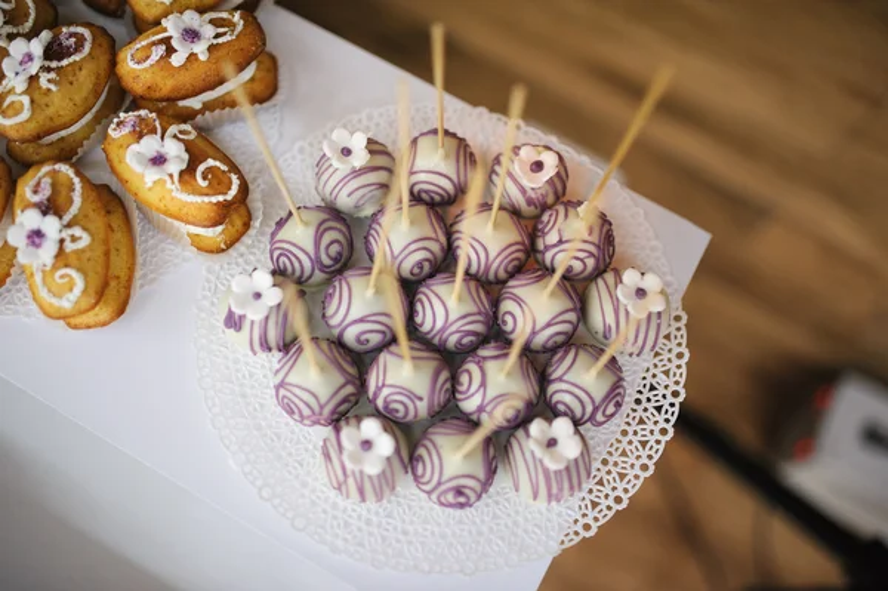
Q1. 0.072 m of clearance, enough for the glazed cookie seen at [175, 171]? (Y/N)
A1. Y.

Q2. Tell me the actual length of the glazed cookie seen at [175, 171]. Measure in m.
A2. 0.080 m.

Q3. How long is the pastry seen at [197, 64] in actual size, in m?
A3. 0.076 m.

